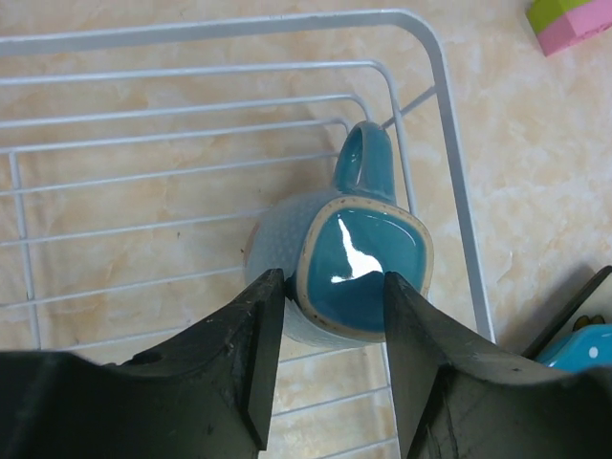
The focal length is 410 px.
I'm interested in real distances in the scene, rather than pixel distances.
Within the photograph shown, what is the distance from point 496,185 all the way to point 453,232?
0.168ft

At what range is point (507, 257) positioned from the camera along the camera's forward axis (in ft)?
0.97

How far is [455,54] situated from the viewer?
305mm

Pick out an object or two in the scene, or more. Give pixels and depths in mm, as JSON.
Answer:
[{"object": "blue cup", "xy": [363, 259], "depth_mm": 144}]

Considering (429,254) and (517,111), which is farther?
(517,111)

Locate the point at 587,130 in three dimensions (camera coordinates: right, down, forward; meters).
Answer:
(0.226, -0.079, 0.315)

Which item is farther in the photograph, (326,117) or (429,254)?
(326,117)

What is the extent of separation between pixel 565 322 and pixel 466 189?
17.2 cm

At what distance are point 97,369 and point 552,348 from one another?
0.974 feet

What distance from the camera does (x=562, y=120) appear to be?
1.025ft

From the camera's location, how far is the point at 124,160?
0.27m

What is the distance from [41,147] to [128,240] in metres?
0.07

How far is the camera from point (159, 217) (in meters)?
0.27

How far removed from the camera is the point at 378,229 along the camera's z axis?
14.5 cm

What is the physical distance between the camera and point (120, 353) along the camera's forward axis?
0.26m

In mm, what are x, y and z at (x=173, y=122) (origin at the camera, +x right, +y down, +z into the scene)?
(-86, -69, 273)

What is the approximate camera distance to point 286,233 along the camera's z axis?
0.532 feet

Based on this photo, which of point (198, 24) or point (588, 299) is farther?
point (588, 299)
